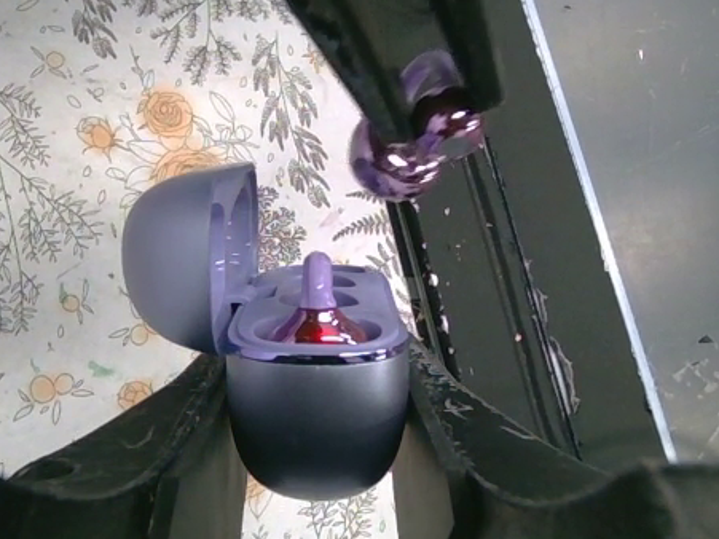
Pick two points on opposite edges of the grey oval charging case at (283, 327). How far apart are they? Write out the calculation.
True size ≈ 5.4 cm
Edge pixels: (179, 178), (385, 473)
Size in the image = √((385 - 179)² + (473 - 178)²) = 360 px
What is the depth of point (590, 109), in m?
0.458
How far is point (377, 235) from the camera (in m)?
0.394
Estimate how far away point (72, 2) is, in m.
0.375
